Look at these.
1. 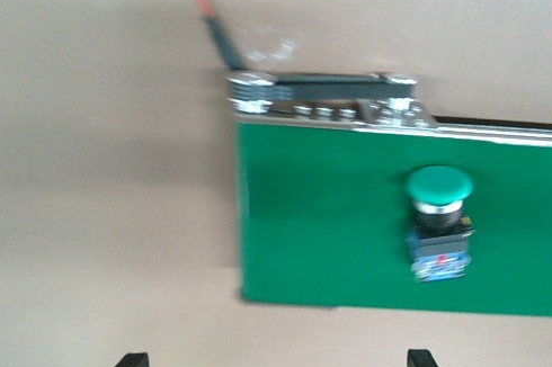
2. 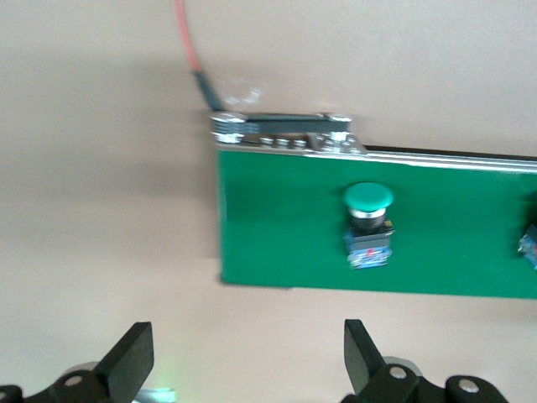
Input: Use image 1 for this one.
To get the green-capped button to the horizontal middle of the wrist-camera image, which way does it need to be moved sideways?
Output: Left
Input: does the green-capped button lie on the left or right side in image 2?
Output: Right
